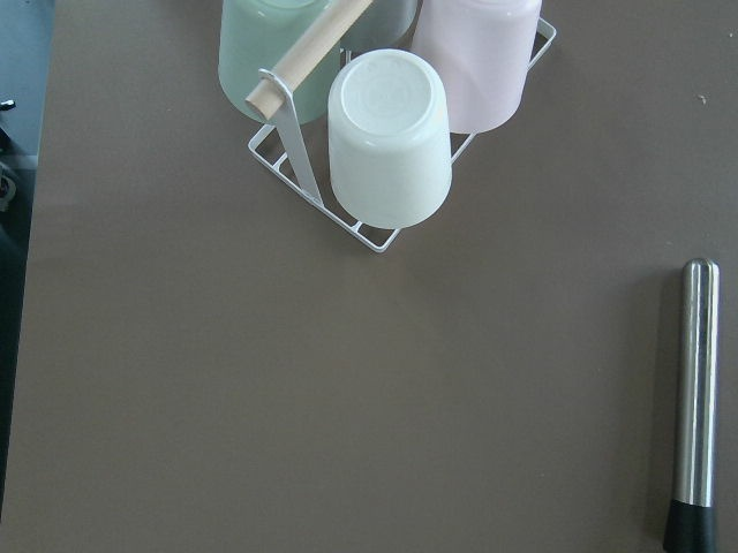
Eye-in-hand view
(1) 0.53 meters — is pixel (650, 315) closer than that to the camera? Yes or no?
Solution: yes
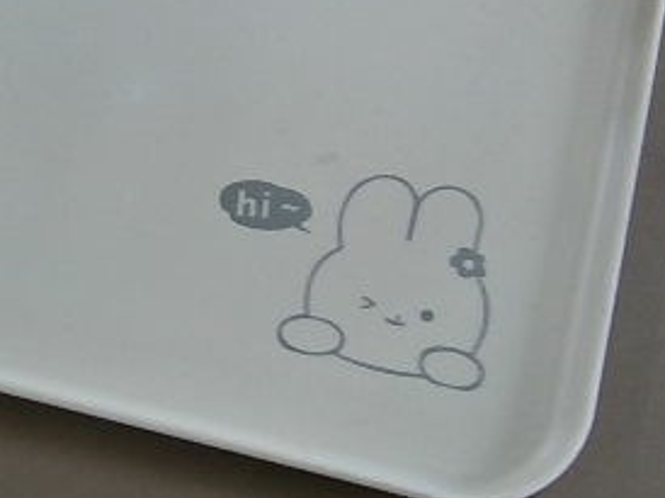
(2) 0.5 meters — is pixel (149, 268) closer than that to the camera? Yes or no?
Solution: yes
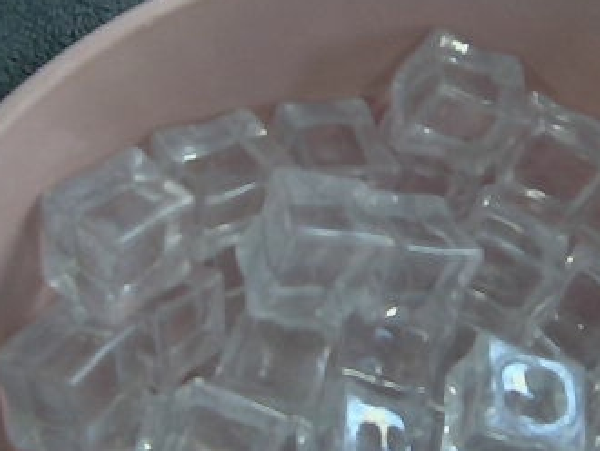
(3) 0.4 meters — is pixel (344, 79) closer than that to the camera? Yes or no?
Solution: yes
